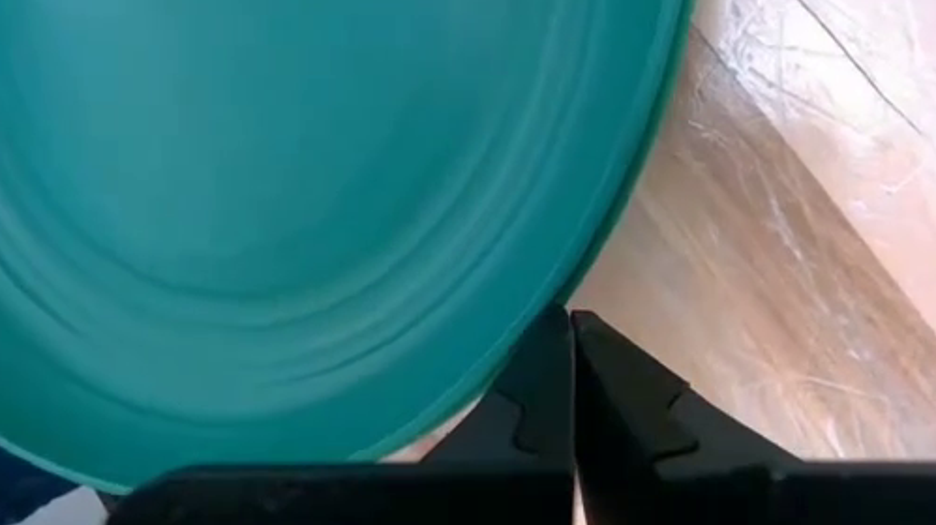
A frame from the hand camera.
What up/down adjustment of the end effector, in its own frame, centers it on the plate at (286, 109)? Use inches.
Nudge it 1.3 inches up.
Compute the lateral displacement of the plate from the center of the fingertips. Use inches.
Estimate: 2.6 inches left.
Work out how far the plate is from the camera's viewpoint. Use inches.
About 5.8 inches from the camera.
